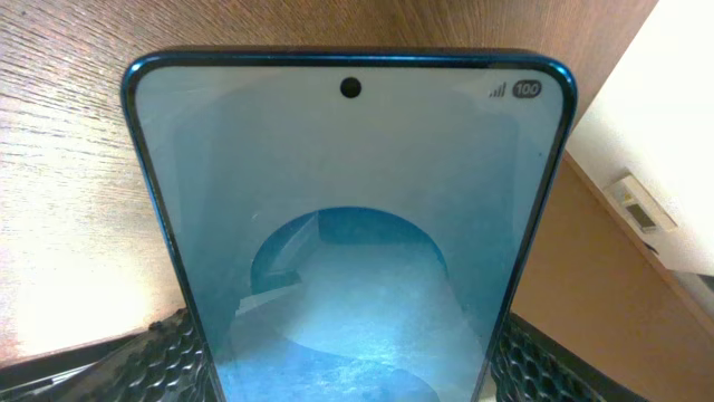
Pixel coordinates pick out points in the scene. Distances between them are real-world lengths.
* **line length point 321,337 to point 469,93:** 6.6 centimeters
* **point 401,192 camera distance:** 7.0 centimeters
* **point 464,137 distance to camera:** 6.4 centimeters
